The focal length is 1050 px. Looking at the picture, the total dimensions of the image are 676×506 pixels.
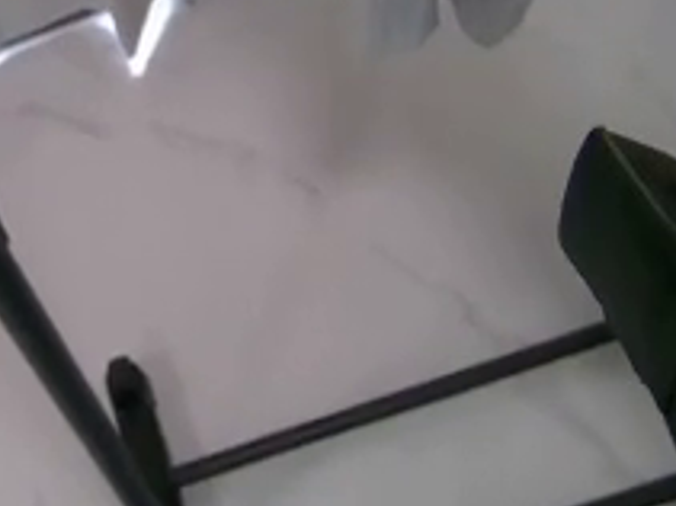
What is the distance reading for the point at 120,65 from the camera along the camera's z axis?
49.33 inches

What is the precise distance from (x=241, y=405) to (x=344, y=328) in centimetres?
12.3

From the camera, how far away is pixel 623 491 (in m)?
0.92

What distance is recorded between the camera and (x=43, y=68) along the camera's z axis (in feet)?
4.13

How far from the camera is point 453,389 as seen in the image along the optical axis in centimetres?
97.9

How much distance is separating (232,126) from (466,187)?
0.27 metres

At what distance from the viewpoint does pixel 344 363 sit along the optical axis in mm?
1005

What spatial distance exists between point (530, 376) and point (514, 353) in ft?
0.08

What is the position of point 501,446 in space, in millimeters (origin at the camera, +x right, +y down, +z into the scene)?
(131, 162, 945)

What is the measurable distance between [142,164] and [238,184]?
4.59 inches

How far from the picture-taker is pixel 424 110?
3.839 feet

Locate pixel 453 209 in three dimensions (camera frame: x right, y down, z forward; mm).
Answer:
(108, -44, 1093)

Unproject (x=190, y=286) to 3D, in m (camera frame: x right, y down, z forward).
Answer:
(-0.151, 0.035, 1.071)

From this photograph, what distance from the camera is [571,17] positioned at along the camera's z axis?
123.6 centimetres

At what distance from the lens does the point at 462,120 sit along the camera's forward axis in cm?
116.1

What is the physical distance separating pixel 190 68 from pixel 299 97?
0.469 feet

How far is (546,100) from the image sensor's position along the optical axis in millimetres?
1167
